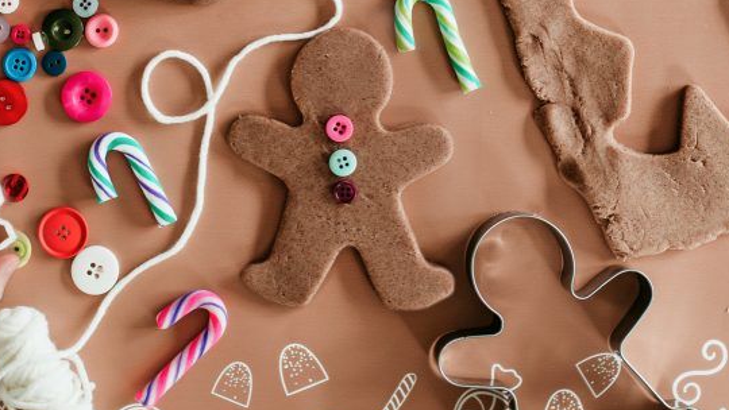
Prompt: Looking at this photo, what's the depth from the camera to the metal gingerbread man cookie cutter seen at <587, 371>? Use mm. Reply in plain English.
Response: 494 mm from the camera.

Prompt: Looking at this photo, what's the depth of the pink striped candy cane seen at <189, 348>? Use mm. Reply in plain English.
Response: 490 mm from the camera.

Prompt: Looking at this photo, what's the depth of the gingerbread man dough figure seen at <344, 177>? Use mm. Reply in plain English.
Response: 487 mm from the camera.

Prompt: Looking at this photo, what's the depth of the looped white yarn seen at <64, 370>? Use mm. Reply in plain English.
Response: 487 mm from the camera.

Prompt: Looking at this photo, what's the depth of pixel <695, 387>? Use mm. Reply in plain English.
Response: 496 mm from the camera.

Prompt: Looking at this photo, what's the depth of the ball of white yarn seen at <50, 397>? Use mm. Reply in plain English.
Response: 481 mm from the camera.

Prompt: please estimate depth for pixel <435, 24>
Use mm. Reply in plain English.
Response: Its depth is about 496 mm.

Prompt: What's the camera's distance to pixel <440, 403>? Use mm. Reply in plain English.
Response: Looks like 495 mm.

